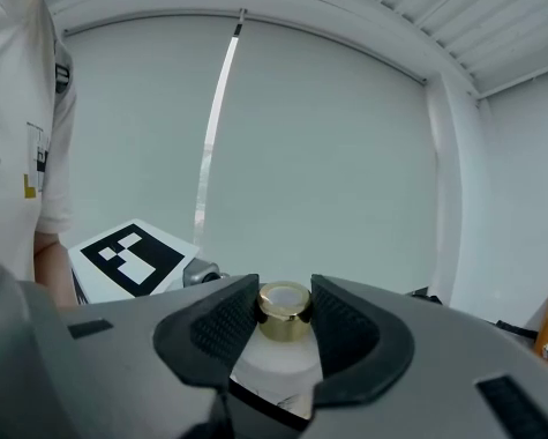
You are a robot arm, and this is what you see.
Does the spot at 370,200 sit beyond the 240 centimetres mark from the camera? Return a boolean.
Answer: false
